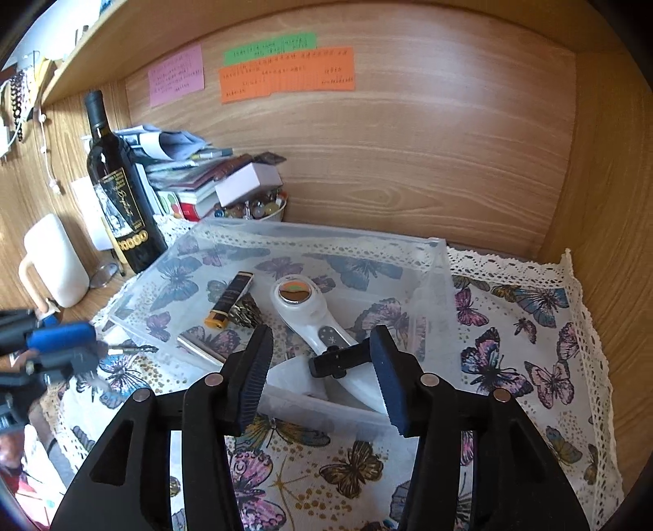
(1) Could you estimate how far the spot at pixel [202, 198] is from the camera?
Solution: Around 12.4 in
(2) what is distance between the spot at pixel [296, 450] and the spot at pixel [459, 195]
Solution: Around 13.7 in
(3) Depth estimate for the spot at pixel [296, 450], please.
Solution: Around 5.6 in
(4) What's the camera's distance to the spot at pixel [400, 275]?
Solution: Around 10.9 in
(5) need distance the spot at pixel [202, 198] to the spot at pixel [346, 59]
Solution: Around 10.6 in
